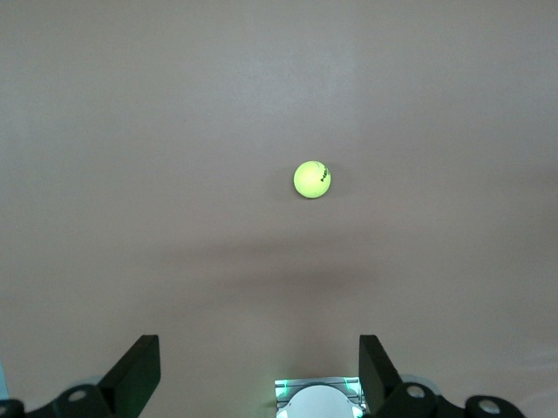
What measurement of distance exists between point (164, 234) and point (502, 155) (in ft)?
2.01

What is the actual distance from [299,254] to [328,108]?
0.26 meters

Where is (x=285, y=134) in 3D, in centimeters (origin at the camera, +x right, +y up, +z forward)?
(0.6, 13.4, 57.9)

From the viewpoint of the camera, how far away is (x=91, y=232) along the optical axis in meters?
0.62

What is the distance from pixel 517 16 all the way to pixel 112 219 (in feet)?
2.49

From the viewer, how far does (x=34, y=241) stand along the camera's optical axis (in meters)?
0.63

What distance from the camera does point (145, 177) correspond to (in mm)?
599

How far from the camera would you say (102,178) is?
1.967 feet

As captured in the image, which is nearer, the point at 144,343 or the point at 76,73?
the point at 144,343

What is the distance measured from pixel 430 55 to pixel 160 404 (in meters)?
0.83

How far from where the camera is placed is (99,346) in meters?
0.67

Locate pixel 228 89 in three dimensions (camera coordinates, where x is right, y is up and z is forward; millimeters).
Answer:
(-88, 206, 562)

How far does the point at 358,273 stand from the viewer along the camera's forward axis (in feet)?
2.07

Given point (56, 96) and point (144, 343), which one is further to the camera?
point (56, 96)

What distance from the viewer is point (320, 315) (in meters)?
0.65

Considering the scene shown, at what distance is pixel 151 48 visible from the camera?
0.55 m

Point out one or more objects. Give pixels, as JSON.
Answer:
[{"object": "tennis ball", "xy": [312, 179]}]
